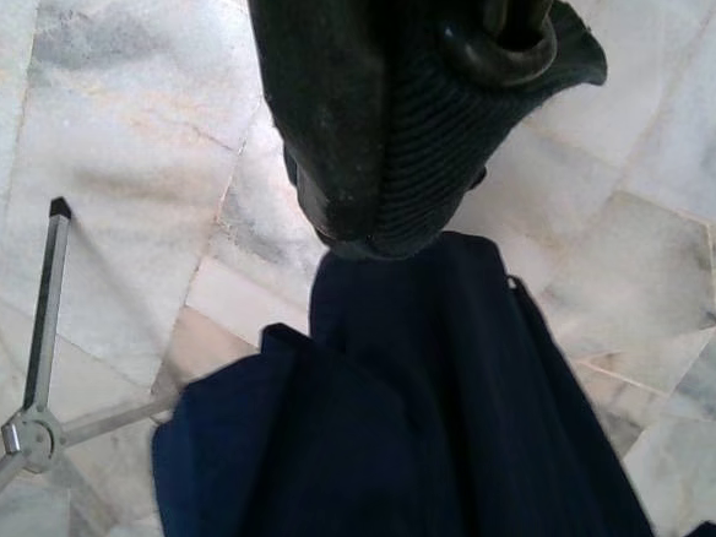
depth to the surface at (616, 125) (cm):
72.6
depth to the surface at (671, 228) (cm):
79.5
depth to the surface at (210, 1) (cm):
66.7
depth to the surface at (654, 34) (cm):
67.2
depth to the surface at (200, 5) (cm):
66.9
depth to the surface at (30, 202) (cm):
82.2
